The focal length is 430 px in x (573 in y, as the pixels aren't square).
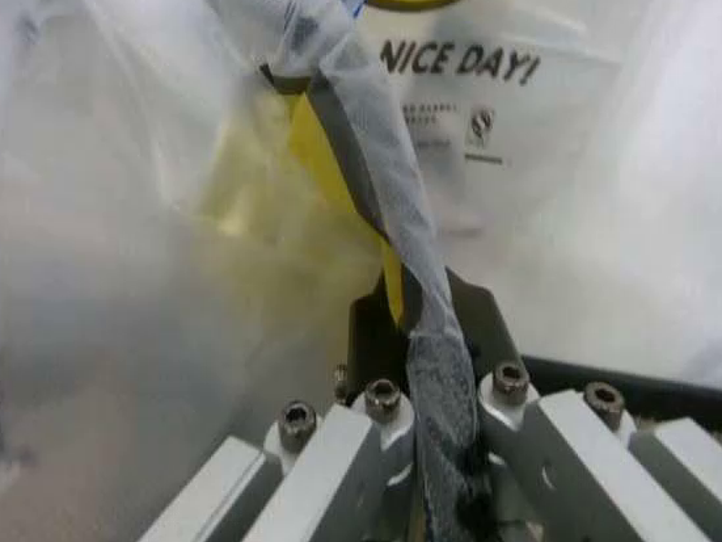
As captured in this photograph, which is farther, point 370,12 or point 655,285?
point 655,285

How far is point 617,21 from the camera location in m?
0.273

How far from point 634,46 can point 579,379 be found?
28.3 centimetres

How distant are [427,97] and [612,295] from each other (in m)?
0.268

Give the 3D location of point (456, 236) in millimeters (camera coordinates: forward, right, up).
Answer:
(395, 89, 24)

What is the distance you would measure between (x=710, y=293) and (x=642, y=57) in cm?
21.2

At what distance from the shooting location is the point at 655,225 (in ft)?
1.206

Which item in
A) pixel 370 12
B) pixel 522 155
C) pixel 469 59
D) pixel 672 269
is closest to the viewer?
pixel 370 12

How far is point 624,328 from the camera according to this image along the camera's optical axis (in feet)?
1.426

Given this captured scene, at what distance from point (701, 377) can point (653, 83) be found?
11.45 inches

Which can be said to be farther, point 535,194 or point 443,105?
point 535,194

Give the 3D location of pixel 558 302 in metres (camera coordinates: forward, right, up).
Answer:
(0.427, 0.201, -0.024)

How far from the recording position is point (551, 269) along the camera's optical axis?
1.335 ft

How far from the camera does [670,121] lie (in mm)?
319

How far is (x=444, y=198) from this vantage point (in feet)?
1.080

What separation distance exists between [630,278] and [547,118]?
0.180 metres

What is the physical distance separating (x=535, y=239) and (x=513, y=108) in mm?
124

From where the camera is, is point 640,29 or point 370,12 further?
point 640,29

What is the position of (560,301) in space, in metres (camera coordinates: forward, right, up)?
(0.426, 0.202, -0.023)

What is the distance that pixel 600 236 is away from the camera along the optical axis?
381 millimetres

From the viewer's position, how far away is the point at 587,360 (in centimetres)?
46.7

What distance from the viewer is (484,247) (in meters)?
0.400

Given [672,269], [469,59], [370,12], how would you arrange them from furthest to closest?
[672,269] > [469,59] > [370,12]
